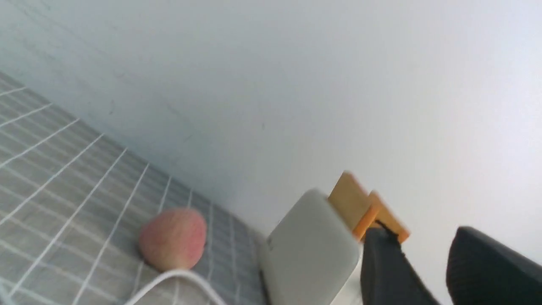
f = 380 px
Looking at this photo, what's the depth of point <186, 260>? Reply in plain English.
The camera sees point <186, 260> at a depth of 462 mm.
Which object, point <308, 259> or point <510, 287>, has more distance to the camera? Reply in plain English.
Depth comparison of point <308, 259> and point <510, 287>: the farther is point <308, 259>.
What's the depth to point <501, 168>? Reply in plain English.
Point <501, 168> appears at a camera distance of 816 mm.
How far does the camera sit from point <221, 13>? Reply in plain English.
The distance from the camera to point <221, 13> comes out to 671 mm.
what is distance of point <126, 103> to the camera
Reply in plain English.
Seen from the camera, point <126, 103> lies at a depth of 708 mm.
